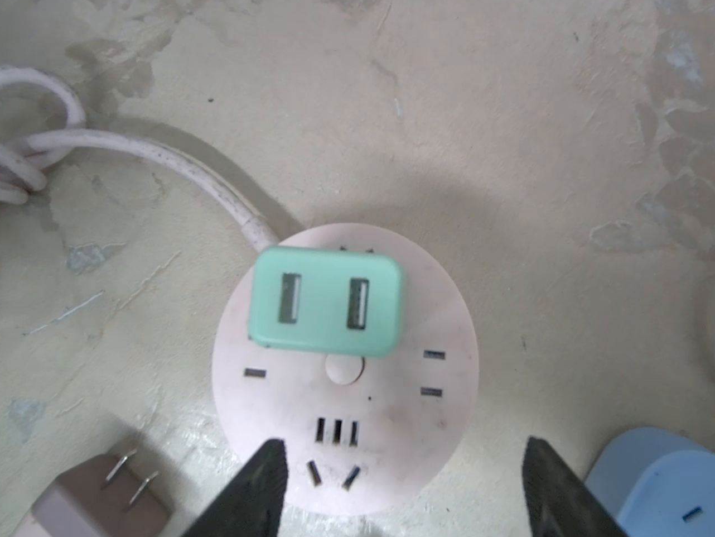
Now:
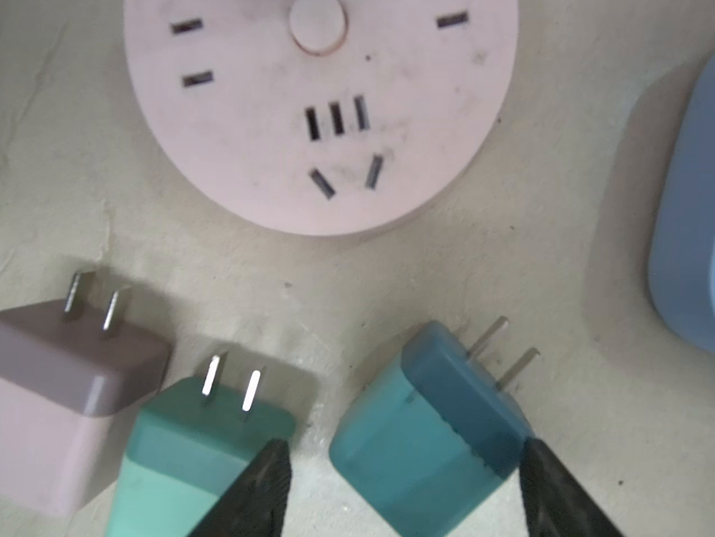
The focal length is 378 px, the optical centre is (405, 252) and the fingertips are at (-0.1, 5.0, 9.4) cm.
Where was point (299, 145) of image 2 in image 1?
[307, 442]
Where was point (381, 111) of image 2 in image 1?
[367, 437]
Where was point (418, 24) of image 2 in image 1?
[408, 387]
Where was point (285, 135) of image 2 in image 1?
[299, 431]
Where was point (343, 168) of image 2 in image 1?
[331, 468]
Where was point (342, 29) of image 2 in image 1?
[358, 373]
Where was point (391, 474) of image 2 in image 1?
out of view
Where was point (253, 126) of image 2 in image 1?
[280, 418]
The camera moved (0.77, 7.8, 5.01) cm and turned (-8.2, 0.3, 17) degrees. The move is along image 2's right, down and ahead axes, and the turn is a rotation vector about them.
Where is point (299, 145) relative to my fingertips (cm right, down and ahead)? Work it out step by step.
Match in image 1: (307, 442)
Lens distortion: small, but non-square pixels can throw off triangulation
Estimated depth ≈ 9.6 cm
Right of the camera = (x - centre x) · depth / focal length = (299 - 405) · 9.6 / 378 = -2.7 cm
Down from the camera = (y - centre y) · depth / focal length = (145 - 252) · 9.6 / 378 = -2.7 cm
Offset = (right, down, depth) - fingertips = (-2.7, -2.7, 9.6) - (-0.1, 5.0, 9.4) = (-2.6, -7.7, 0.2) cm
Between the fingers? no
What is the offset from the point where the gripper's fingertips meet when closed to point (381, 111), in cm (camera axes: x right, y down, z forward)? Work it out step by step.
Match in image 1: (367, 437)
Lens distortion: small, but non-square pixels can throw off triangulation
Estimated depth ≈ 9.6 cm
Right of the camera ≈ -0.6 cm
Down from the camera ≈ -3.3 cm
Offset = (right, down, depth) - fingertips = (-0.6, -3.3, 9.6) - (-0.1, 5.0, 9.4) = (-0.5, -8.3, 0.2) cm
Between the fingers? no
